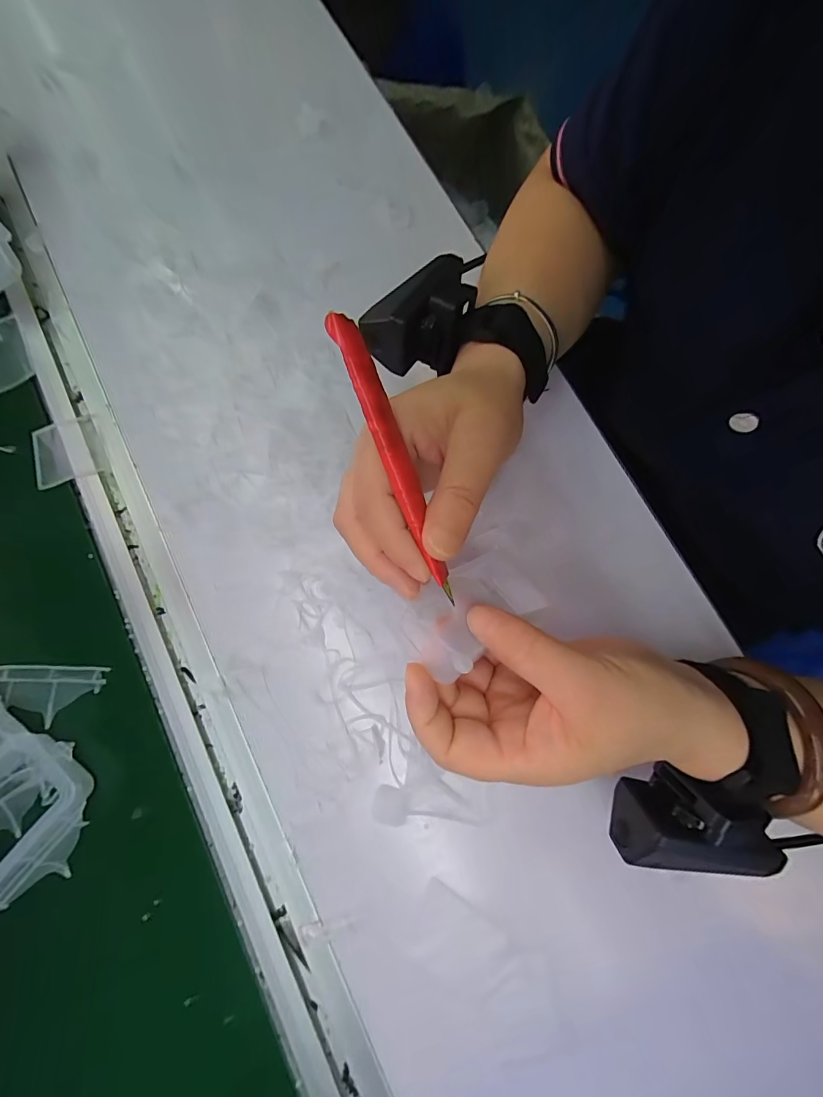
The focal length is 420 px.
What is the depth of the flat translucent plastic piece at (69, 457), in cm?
30.0
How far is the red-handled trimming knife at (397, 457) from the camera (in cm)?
16.1
